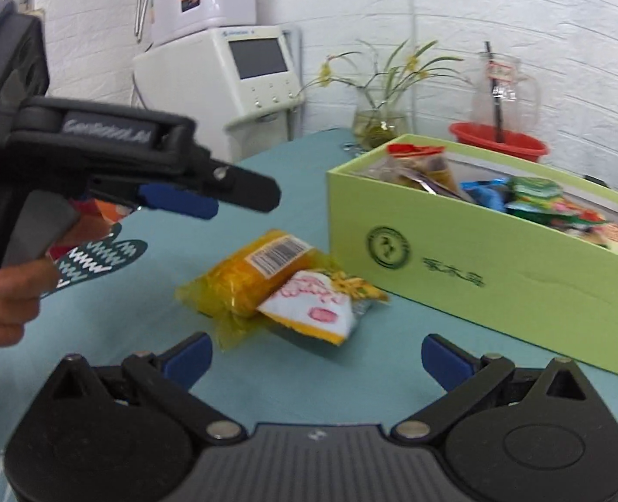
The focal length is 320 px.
* **camera-nearest of the point at x=468, y=242 and the point at x=506, y=96:** point at x=468, y=242
* **deeper object, the point at x=516, y=155 vs the point at x=225, y=290:** point at x=516, y=155
* **the point at x=215, y=35 rearward offset from the point at x=402, y=216 (m):** 0.332
* **distance camera to the point at x=53, y=170 (m):** 0.103
* **true distance the point at x=225, y=290 to the point at x=516, y=155 (m):** 0.461
* **real distance the point at x=53, y=170 to the point at x=215, y=35 (m):** 0.613
